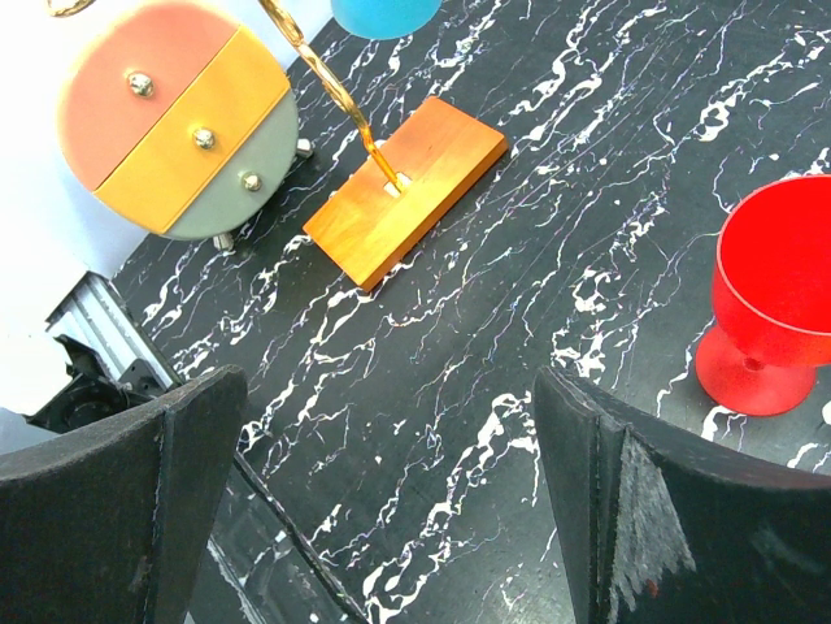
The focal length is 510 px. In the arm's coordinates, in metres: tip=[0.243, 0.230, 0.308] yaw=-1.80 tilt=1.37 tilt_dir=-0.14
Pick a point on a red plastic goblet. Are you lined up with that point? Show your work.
Red plastic goblet: at (777, 324)
Where the gripper would land if it went straight down: (556, 496)
Error right in the picture: about 0.132 m
Error up in the picture: about 0.045 m
Picture right, in the arm's axes = (cos(yaw), sin(yaw)) = (cos(-1.80), sin(-1.80)) = (-0.227, -0.974)
Picture up, in the arm's axes = (-sin(yaw), cos(yaw)) = (0.974, -0.227)
Move = error right * picture right + error up * picture up = 0.132 * (-0.227, -0.974) + 0.045 * (0.974, -0.227) = (0.014, -0.139) m
Target = tip + move = (0.243, 0.230) + (0.014, -0.139) = (0.257, 0.091) m
Distance to move = sqrt(0.014^2 + (-0.139)^2) = 0.140 m
Lined up (within 0.02 m)? 0.140 >= 0.02, so no
